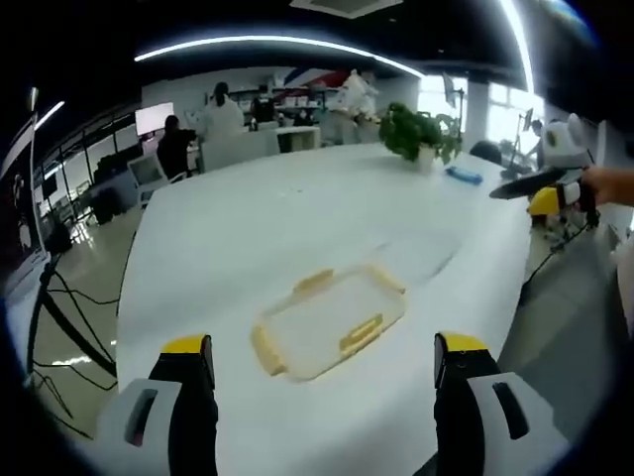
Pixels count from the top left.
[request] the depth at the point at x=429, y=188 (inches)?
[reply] Approx. 25.0 in.
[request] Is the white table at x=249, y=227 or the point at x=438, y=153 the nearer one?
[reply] The white table at x=249, y=227.
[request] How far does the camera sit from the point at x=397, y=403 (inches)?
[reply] Approx. 6.0 in.
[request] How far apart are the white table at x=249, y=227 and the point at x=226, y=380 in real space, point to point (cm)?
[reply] Approx. 32.1 cm.
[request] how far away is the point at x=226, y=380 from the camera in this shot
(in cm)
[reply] Approx. 17.1 cm.
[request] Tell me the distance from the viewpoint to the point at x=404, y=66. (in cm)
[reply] Approx. 360.5 cm.
